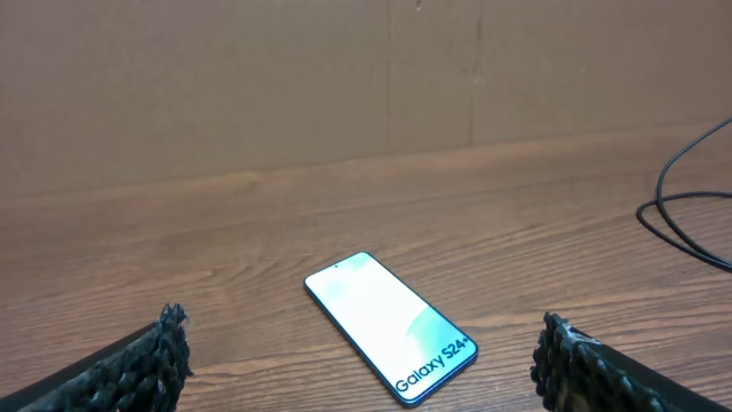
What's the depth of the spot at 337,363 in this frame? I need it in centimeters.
About 28.4 centimeters.
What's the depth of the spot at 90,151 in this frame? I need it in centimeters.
About 55.3 centimeters.
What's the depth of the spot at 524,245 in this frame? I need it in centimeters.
About 40.1 centimeters.
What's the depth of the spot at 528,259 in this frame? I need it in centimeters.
About 38.1 centimeters.
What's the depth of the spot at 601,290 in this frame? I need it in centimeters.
About 33.7 centimeters.
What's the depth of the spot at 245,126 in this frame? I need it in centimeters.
About 57.6 centimeters.
